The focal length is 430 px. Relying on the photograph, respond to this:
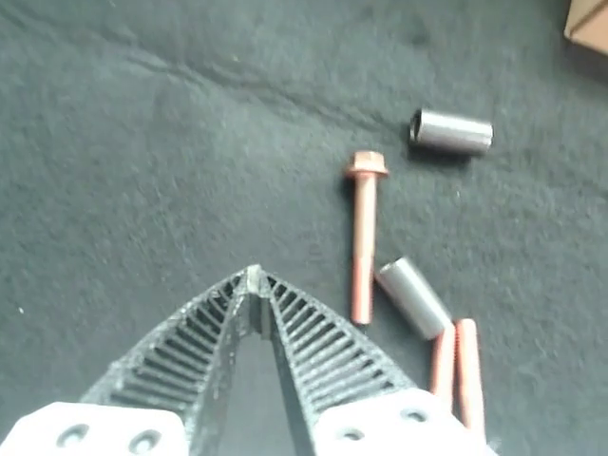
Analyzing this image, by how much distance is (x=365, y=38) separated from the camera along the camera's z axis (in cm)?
19.9

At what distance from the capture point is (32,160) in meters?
0.187

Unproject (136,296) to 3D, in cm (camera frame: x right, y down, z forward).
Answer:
(-6.7, 3.3, 18.2)

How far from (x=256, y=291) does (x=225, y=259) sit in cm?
6.4

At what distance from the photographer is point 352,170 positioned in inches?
7.13

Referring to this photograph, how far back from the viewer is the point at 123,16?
19.5 centimetres

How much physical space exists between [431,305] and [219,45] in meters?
0.143

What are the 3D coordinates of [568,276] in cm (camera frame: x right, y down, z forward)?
(12.8, 2.7, 20.4)

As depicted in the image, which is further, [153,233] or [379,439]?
[153,233]

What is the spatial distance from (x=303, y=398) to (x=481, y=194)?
15.3 centimetres

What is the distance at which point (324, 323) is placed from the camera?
104 millimetres

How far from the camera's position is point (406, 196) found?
0.195 metres

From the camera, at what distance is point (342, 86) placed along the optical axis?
192 mm

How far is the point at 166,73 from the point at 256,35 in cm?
4.3

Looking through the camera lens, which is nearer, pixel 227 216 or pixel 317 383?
pixel 317 383

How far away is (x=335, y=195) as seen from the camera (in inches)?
7.42

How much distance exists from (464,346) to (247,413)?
0.092m

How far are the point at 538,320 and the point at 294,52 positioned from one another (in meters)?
0.164

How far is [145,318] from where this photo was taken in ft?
0.592

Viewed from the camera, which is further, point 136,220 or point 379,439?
point 136,220

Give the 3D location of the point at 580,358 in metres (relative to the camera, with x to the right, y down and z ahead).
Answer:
(0.131, 0.064, 0.199)
